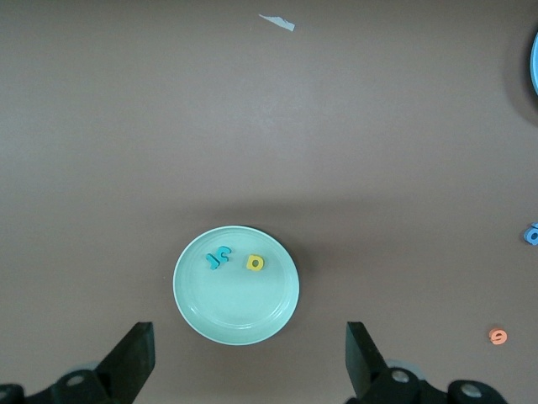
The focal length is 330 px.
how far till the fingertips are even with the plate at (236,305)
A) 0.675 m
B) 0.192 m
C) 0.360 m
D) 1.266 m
C
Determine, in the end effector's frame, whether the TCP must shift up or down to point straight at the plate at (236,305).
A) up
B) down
B
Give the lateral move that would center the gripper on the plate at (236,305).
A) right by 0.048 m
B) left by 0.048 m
B
